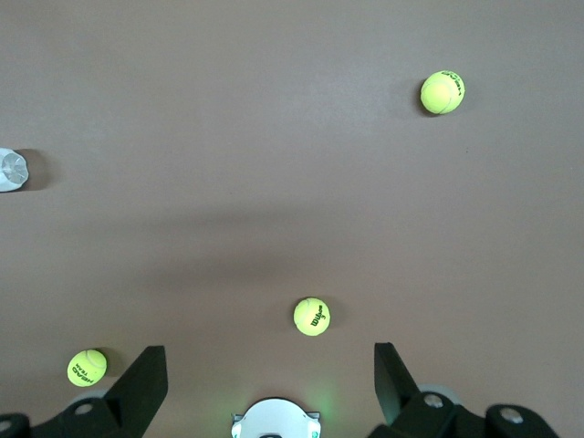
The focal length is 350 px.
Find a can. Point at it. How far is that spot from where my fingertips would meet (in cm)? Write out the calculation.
Where the fingertips would meet: at (270, 349), depth: about 16.4 cm
Can: at (10, 170), depth: about 60.0 cm
Ahead = object depth - fingertip depth = 60.0 - 16.4 = 43.6 cm
Right of the fingertips: about -47.6 cm
Down from the fingertips: about -14.6 cm
Distance = sqrt(ahead^2 + right^2 + down^2) = sqrt(43.6^2 + (-47.6)^2 + (-14.6)^2) = 66.2 cm
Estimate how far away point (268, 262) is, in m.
0.682
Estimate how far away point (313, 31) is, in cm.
59.4
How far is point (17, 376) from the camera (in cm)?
74.7
